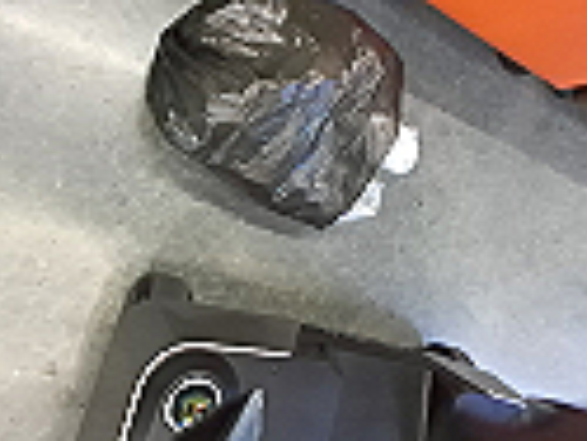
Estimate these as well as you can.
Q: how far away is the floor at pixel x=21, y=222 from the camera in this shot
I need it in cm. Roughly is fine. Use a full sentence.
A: In camera coordinates, the floor at pixel x=21, y=222 has a depth of 62 centimetres.
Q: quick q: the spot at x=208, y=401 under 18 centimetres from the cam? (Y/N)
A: N
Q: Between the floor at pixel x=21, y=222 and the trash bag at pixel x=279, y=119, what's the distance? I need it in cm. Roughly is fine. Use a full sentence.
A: In the real scene, the floor at pixel x=21, y=222 and the trash bag at pixel x=279, y=119 are separated by 40 centimetres, point to point.
